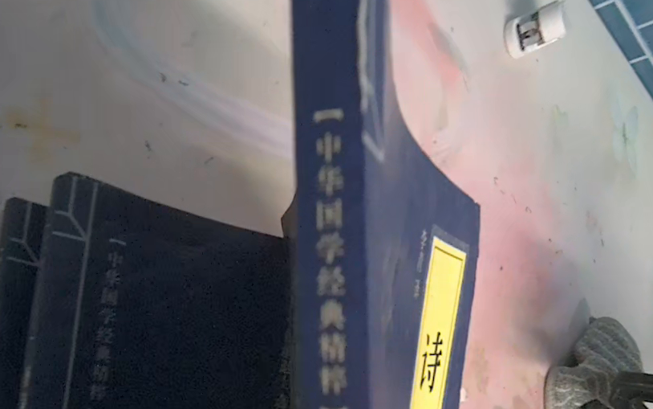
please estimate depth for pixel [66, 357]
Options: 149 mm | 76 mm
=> 149 mm
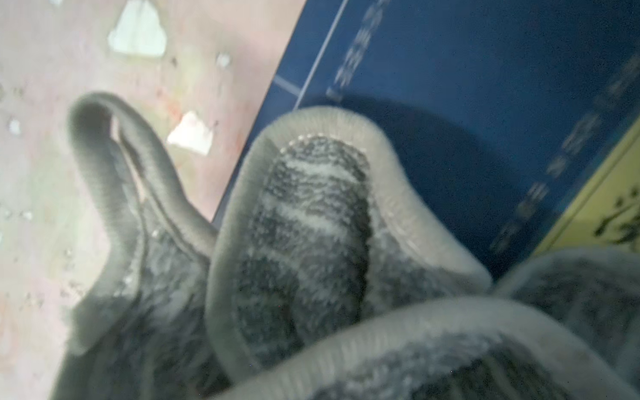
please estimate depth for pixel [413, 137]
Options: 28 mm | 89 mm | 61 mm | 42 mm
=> 89 mm
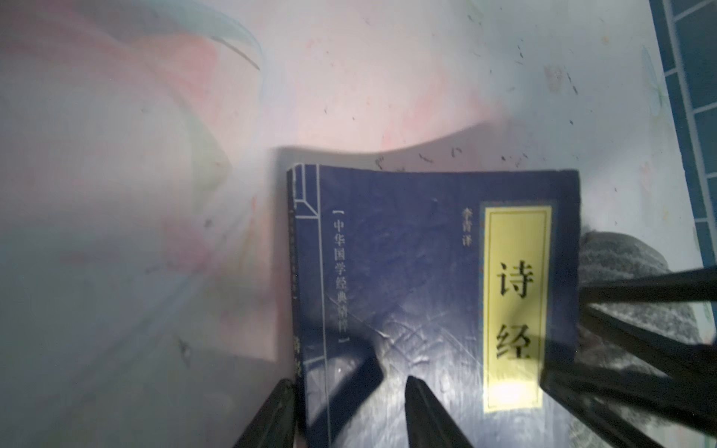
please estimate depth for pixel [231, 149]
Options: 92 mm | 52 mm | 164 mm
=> 92 mm
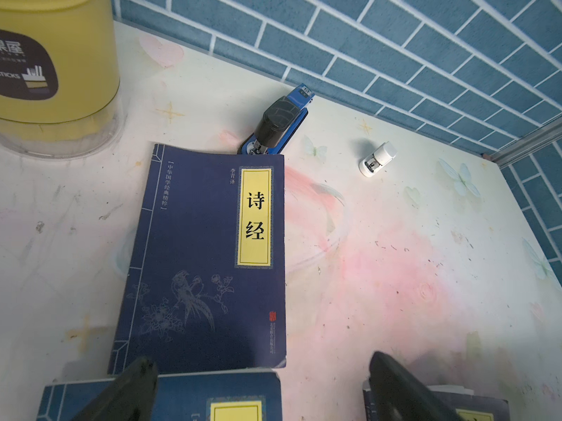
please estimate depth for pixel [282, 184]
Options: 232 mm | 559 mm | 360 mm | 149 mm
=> 232 mm
